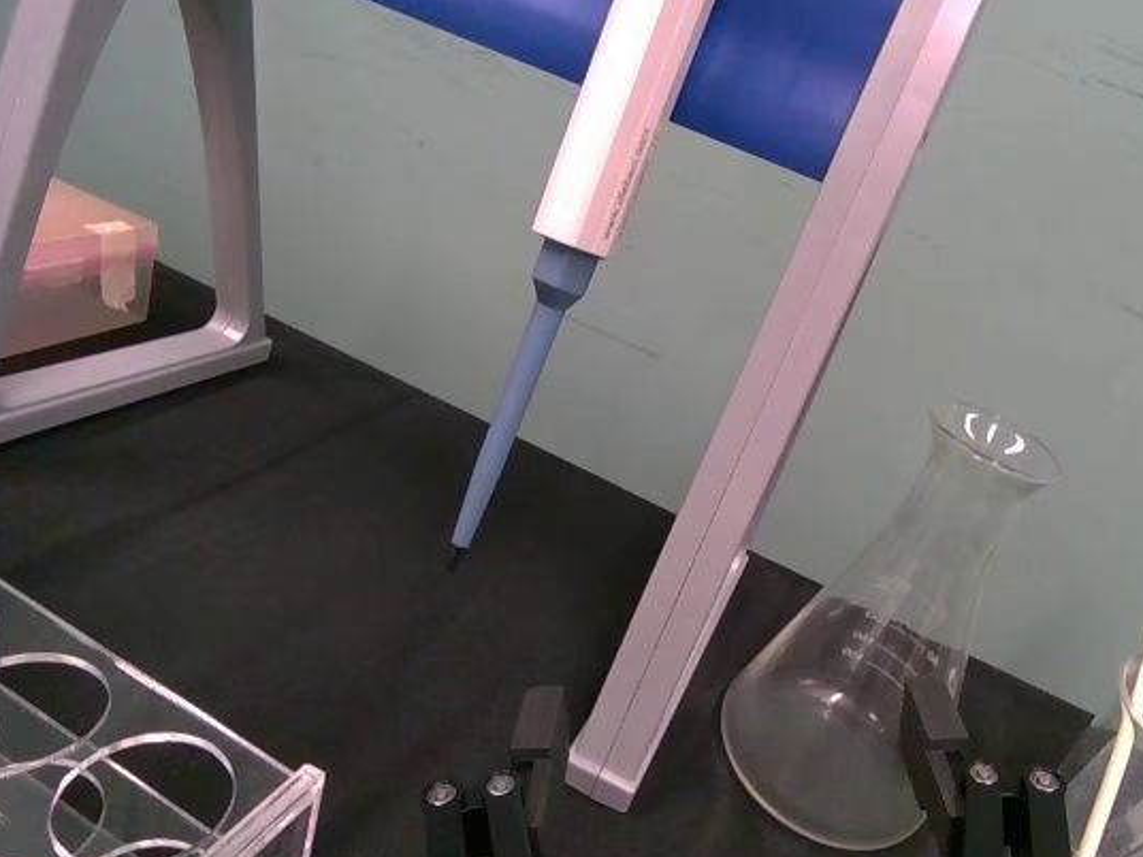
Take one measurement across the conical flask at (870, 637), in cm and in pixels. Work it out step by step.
Physical size ≈ 15.4 cm
Edges: (796, 832), (958, 408)
Apparent size = √((958 - 796)² + (832 - 408)²) = 454 px
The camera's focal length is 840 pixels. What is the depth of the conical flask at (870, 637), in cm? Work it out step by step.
Distance = focal length · physical size / apparent size = 840 · 15.4 / 454 = 28.5 cm
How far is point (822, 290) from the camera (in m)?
0.240
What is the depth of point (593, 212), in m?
0.231
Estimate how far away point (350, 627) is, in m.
0.308
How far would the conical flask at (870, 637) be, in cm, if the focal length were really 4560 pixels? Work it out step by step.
Distance = focal length · physical size / apparent size = 4560 · 15.4 / 454 = 154.7 cm
